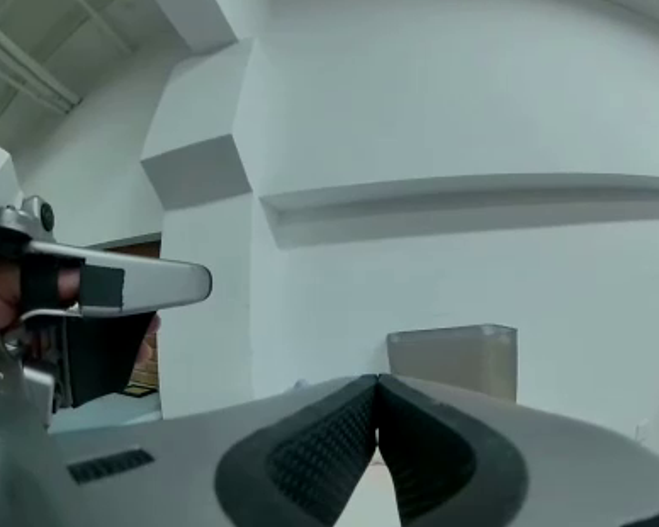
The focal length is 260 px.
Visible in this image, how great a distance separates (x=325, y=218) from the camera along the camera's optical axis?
960 mm

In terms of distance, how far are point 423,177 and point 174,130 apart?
2.844ft

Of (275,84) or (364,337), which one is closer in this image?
(364,337)

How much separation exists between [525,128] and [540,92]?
23.5cm

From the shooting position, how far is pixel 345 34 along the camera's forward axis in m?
0.925

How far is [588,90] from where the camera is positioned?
0.609m

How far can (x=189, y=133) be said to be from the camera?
76.7cm

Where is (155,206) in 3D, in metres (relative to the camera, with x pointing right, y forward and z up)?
(-0.752, 1.016, 0.233)

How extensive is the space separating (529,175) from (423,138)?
1.260 feet

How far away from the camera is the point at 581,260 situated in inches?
26.84

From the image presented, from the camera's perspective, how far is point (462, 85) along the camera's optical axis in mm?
748

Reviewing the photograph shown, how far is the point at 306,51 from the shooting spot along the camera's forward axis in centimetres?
94.9

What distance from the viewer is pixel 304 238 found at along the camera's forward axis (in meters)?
0.966

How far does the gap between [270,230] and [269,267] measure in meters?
0.140

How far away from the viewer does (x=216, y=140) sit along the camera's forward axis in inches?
28.98

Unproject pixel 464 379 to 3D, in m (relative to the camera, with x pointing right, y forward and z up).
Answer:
(0.337, 0.569, -0.306)

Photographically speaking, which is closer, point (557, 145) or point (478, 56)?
point (557, 145)

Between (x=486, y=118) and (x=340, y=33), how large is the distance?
783 millimetres

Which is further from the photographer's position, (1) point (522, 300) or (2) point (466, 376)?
(1) point (522, 300)

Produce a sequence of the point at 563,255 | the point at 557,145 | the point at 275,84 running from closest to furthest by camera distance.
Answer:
the point at 557,145
the point at 563,255
the point at 275,84

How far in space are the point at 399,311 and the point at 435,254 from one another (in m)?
0.237

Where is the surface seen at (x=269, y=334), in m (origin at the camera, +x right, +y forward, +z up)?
(-0.204, 0.851, -0.234)

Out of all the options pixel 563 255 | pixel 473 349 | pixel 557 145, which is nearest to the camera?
pixel 473 349
